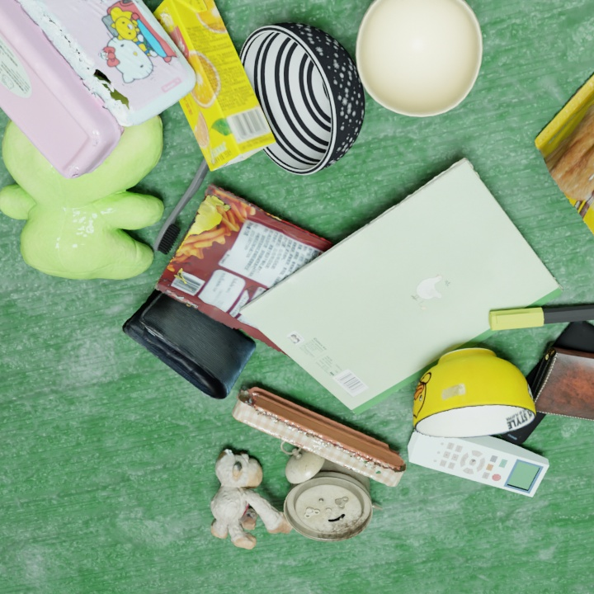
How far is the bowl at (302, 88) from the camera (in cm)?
63.1
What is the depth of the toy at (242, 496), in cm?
82.0
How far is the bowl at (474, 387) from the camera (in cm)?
73.3
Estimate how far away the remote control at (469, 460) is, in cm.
79.7
